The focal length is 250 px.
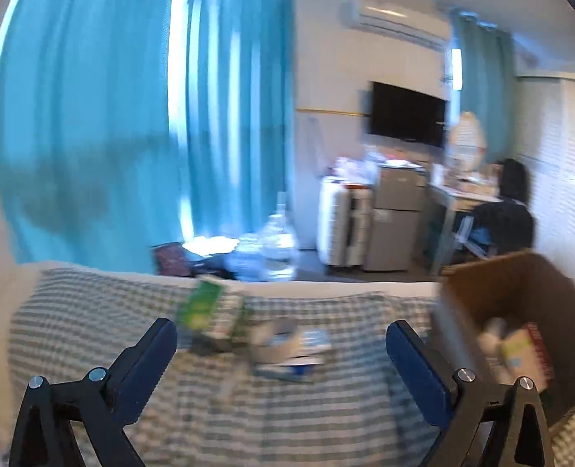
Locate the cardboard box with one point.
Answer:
(538, 296)

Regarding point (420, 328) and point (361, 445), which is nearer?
point (361, 445)

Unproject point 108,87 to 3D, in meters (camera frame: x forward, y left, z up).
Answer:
(0.861, 0.864, 0.733)

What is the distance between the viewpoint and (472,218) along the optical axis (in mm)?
1407

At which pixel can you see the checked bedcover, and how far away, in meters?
(249, 428), 0.244 meters

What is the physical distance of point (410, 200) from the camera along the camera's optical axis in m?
1.64

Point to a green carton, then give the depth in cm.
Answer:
[208, 313], 35.1 cm

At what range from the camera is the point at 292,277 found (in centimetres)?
166.4

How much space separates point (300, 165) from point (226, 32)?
130.7 centimetres

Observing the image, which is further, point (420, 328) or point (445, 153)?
point (445, 153)

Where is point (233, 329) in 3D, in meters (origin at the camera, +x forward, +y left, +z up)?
(0.357, 0.081, -0.143)

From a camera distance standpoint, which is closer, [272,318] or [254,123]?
[272,318]

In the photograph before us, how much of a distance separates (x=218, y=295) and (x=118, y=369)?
31.9 cm

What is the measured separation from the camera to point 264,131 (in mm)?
1873

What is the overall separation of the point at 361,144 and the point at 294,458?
197.5 centimetres

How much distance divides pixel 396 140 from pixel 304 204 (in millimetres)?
923

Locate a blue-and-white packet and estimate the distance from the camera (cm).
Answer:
[303,362], 33.2 cm

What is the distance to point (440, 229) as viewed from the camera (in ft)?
5.85

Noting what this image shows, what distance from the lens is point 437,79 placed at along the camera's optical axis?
157.3cm

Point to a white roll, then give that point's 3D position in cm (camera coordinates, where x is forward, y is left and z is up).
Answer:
(272,340), at (34.6, 2.1, -15.4)

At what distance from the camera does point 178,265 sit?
64.26 inches

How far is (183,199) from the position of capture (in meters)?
2.01
